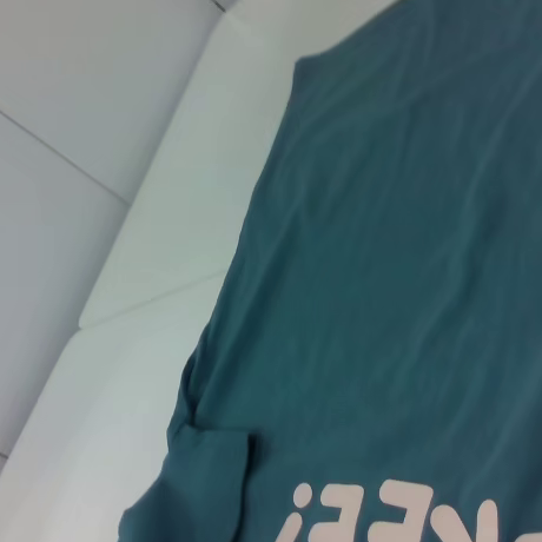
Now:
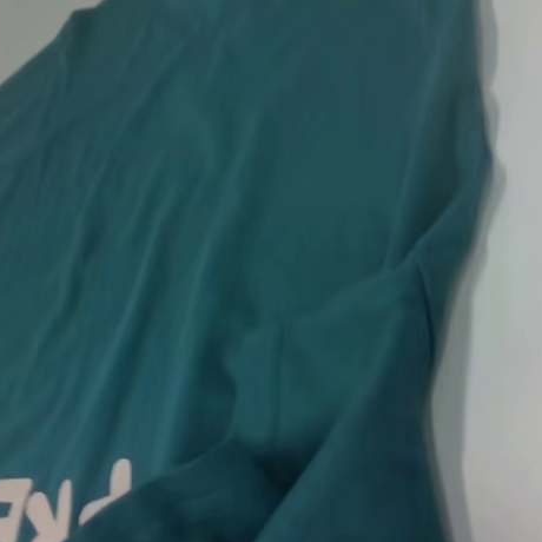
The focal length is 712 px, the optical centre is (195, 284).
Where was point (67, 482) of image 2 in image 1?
[490, 503]
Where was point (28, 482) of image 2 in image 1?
[430, 491]
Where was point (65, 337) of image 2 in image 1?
[463, 331]
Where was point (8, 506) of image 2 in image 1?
[403, 511]
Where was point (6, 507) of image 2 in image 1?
[400, 512]
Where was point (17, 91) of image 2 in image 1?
[363, 49]
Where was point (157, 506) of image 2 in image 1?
out of view
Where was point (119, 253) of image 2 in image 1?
[539, 239]
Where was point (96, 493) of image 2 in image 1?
[533, 524]
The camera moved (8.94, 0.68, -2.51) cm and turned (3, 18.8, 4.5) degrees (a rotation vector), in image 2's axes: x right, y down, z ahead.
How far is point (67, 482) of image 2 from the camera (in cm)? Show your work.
Match in image 1: (490, 503)
Lens distortion: small
Without the rotation = (490, 503) rotated by (-3, -18.8, -4.5) degrees = (260, 512)
Shift in x = 260 − 67 = 193 px
Pixels from centre = 260 − 195 = 65 px
Depth = (focal length × move right − pixels from centre × move ahead) ÷ shift = (712 × 8.94 − 65 × (-2.51)) ÷ 193 = (6365.28 − (-163.15)) ÷ 193 = 6528.43 ÷ 193 = 33.8 cm
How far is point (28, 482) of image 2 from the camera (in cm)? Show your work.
Match in image 1: (430, 491)
Lens distortion: small
Without the rotation = (430, 491) rotated by (-3, -18.8, -4.5) degrees = (206, 510)
Shift in x = 206 − 28 = 178 px
Pixels from centre = 206 − 195 = 11 px
Depth = (focal length × move right − pixels from centre × move ahead) ÷ shift = (712 × 8.94 − 11 × (-2.51)) ÷ 178 = (6365.28 − (-27.61)) ÷ 178 = 6392.89 ÷ 178 = 35.9 cm
